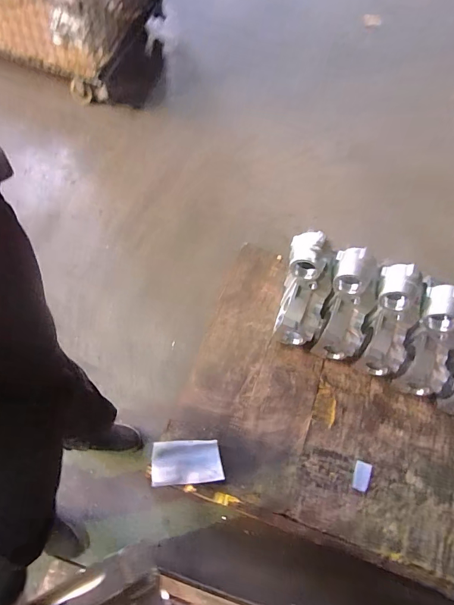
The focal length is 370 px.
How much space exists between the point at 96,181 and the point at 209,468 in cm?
164.6

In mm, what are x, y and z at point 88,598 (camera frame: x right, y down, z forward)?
(-221, 472, 498)

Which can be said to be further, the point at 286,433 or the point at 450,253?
the point at 450,253

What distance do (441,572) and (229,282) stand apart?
134.9cm

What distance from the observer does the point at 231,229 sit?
198.7 cm

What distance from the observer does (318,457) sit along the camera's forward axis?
1.318 m

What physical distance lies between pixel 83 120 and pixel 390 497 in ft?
8.465

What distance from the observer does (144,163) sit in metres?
2.280

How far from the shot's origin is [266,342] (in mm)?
1547

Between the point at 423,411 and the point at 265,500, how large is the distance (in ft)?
2.515

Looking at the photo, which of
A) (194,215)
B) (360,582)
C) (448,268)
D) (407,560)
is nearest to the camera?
(407,560)

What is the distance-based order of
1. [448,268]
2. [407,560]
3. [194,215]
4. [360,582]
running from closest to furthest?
[407,560] → [360,582] → [194,215] → [448,268]

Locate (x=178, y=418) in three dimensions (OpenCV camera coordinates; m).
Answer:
(-0.186, 0.446, 1.325)

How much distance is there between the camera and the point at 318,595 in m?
1.265

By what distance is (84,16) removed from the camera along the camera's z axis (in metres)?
2.028

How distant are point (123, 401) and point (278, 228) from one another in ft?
4.191

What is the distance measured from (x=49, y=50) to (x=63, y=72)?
3.99 inches

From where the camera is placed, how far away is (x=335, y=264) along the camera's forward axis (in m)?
1.447

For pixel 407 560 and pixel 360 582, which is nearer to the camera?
pixel 407 560

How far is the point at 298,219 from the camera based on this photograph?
2.116 m

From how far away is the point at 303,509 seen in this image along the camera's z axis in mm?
1210

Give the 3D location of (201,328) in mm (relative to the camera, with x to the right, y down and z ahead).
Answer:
(-114, 125, 1582)

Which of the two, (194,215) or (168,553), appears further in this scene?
(194,215)
